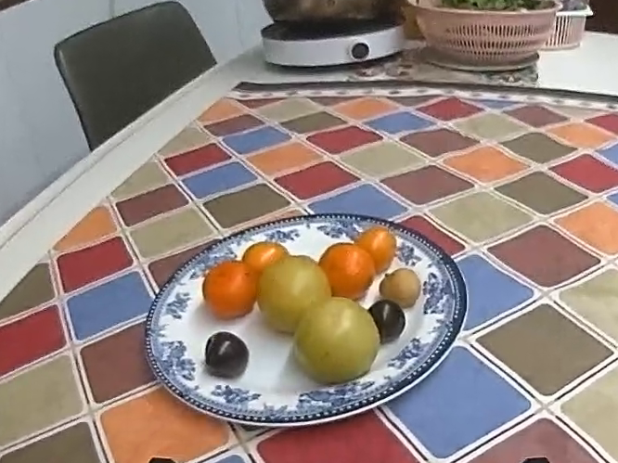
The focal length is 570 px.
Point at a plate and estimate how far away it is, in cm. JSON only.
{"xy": [275, 391], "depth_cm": 33.1}
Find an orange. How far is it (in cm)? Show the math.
Location: (347, 264)
Opposite edges: (337, 243), (361, 294)
Size in pixels = sqrt((361 - 337)^2 + (294 - 243)^2) = 56 px
Real size: about 3.8 cm
Depth = focal length * real size / size in pixels = 570 * 3.8 / 56 = 38.7 cm
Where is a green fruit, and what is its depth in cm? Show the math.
Location: (337, 340)
Opposite edges: (299, 360), (374, 322)
Size in pixels = sqrt((374 - 299)^2 + (360 - 322)^2) = 84 px
Real size: about 4.8 cm
Depth = focal length * real size / size in pixels = 570 * 4.8 / 84 = 32.6 cm
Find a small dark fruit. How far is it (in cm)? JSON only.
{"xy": [228, 357], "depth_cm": 33.5}
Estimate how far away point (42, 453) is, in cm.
31.2
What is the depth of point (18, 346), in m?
0.394
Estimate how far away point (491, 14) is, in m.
0.697
